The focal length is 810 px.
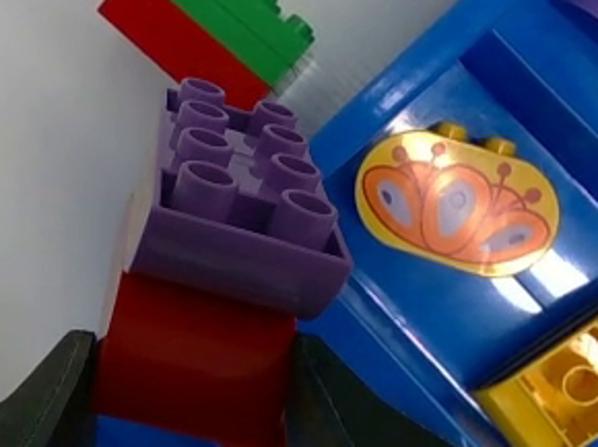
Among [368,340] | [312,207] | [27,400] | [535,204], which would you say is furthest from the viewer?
[368,340]

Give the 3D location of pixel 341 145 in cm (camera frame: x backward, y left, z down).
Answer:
(-21.6, -1.1, -2.0)

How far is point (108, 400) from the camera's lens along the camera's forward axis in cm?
12.8

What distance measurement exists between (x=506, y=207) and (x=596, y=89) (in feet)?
0.202

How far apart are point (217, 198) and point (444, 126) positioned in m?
0.157

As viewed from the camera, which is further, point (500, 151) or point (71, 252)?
point (71, 252)

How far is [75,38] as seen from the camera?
0.989 feet

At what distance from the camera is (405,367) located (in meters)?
0.294

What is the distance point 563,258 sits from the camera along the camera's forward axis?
0.290 metres

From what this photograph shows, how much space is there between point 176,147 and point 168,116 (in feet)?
0.059

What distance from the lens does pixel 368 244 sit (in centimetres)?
29.4

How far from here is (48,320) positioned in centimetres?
30.9

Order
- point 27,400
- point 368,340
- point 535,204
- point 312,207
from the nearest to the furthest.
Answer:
point 27,400
point 312,207
point 535,204
point 368,340

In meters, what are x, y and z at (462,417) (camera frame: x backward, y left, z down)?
(-0.294, -0.057, 0.069)

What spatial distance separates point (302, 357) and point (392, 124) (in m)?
0.172

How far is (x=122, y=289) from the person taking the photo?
12.5 centimetres

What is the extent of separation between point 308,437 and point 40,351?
0.223m

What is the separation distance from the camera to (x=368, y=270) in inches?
11.62

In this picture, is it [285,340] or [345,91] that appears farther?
[345,91]

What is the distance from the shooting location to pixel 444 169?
26.0 cm

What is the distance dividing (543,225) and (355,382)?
6.27 inches

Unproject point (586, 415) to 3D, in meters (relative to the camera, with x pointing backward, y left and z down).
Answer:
(-0.273, -0.092, 0.062)

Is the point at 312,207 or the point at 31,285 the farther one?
the point at 31,285
